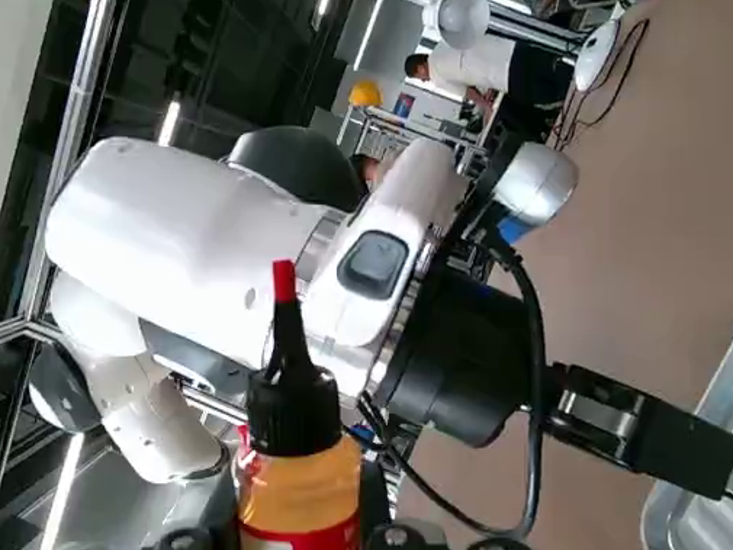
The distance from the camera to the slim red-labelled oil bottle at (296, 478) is 4.7 in.
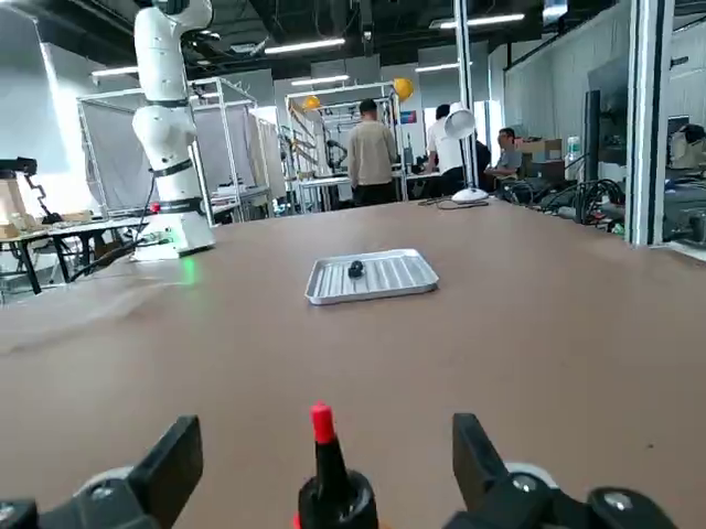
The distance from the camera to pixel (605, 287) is 21.5 in.
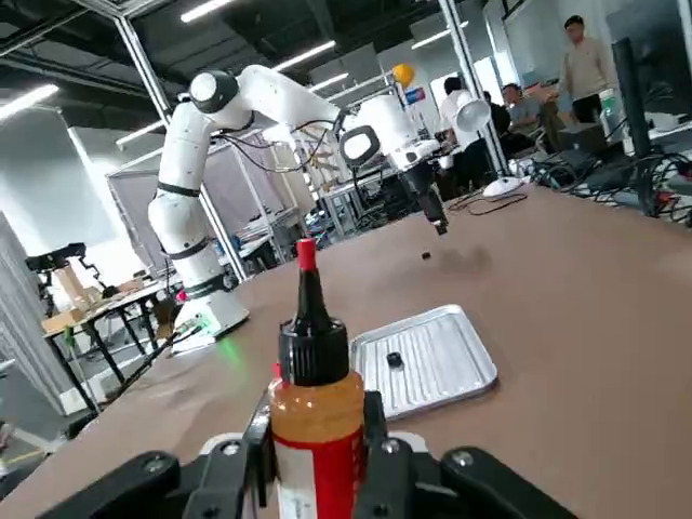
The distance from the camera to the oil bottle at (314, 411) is 4.8 in.
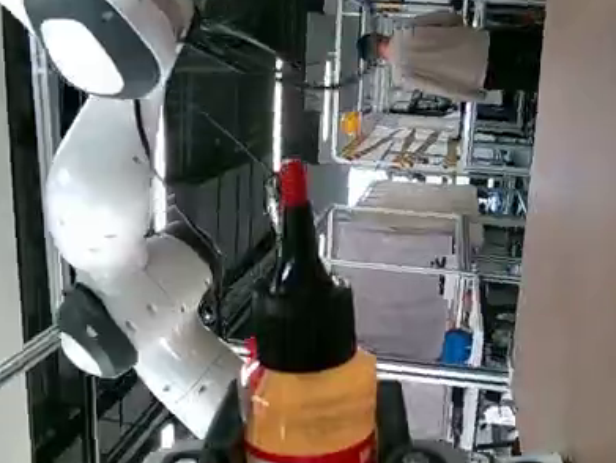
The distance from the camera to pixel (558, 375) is 34.2 in.
